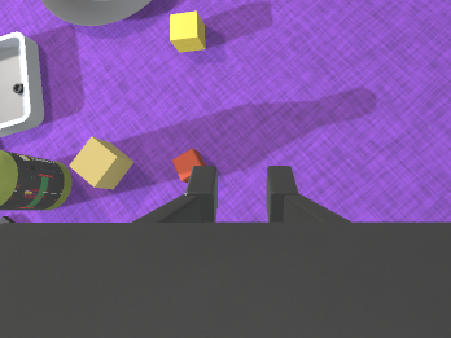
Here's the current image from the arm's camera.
lateral/vertical alignment correction for the block near (187, 31)
[centimetres]
Just 7 cm left and 3 cm up.
Looking at this frame, should the TCP go left to align with the block near (187, 163)? True or false?
true
How far should the end effector advance along its axis to be level with the block near (187, 31)? [centimetres]
33 cm.
For the next grasp on the block near (101, 163), shift left or shift right?
For the block near (101, 163), it's left.
whats the distance to the surface at (323, 178) from the gripper fingers
[centimetres]
Around 28 cm, I'd say.
pointing line of jaws within 2.9 cm of the surface at (262, 115)
True or false?
false
The surface at (351, 162) - right of the hand or not? True or false?
true
